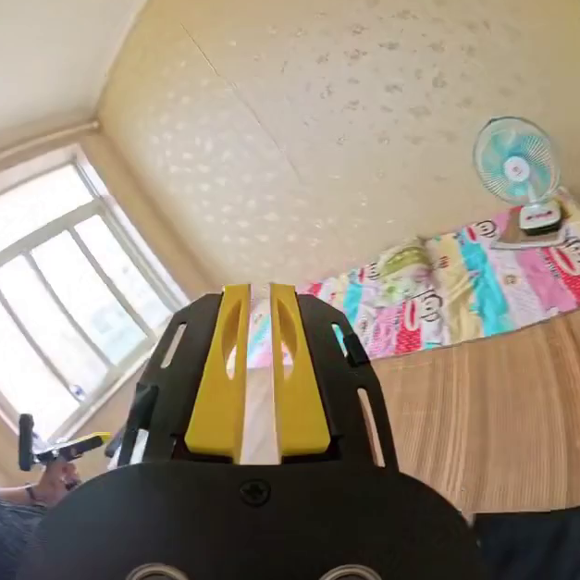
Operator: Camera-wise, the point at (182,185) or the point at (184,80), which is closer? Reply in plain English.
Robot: The point at (184,80) is in front.
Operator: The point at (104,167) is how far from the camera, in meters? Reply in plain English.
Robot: 2.04 metres or so.
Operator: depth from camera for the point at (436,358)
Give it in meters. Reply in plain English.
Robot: I'd estimate 0.81 metres.
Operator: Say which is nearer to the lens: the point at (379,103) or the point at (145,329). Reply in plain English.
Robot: the point at (379,103)
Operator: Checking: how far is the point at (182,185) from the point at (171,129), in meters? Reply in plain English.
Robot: 0.50 metres
